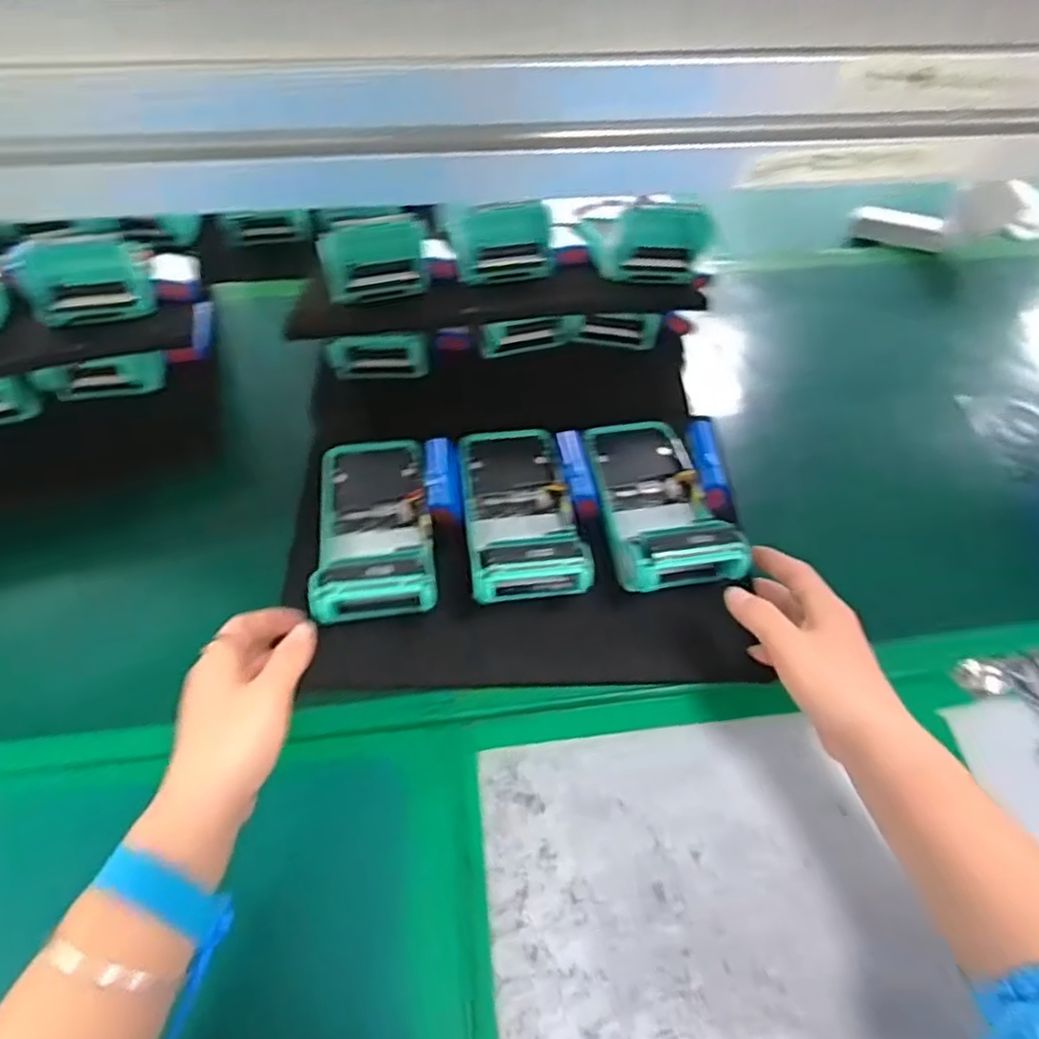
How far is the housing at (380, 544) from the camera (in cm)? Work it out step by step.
Opposite edges: (372, 442), (372, 619)
Actual size ≈ 12.6 cm
Apparent size = 619 - 442 = 177 px
Focal length ≈ 720 px
Depth = focal length * actual size / apparent size = 720 * 12.6 / 177 = 51.3 cm
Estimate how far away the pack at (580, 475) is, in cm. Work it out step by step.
Opposite edges: (566, 431), (590, 520)
Actual size ≈ 7.1 cm
Apparent size = sqrt((590 - 566)^2 + (520 - 431)^2) = 92 px
Depth = focal length * actual size / apparent size = 720 * 7.1 / 92 = 55.6 cm
